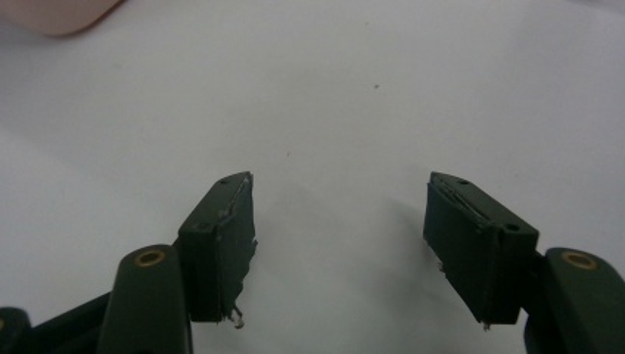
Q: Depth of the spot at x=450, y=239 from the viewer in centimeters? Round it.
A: 8
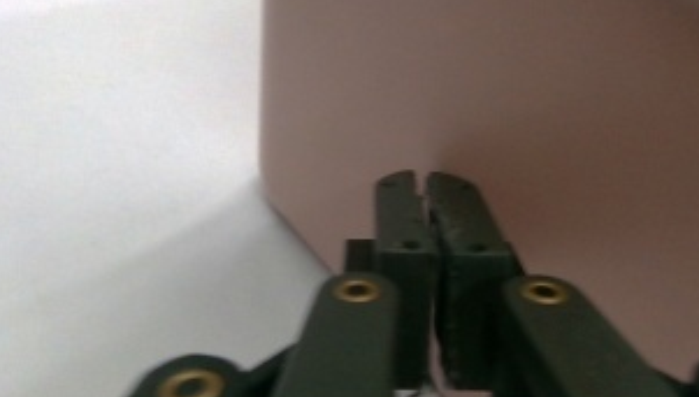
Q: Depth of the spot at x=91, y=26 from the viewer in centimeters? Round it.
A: 23
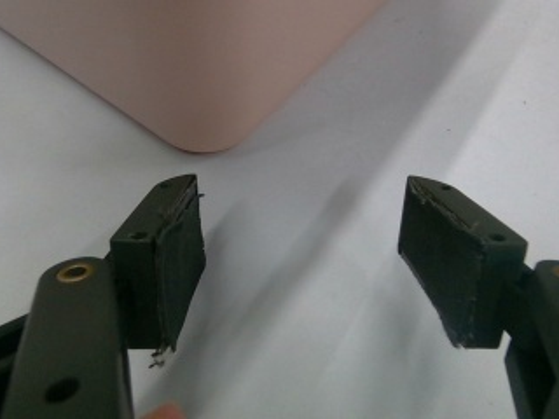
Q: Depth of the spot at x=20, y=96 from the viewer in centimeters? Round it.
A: 14
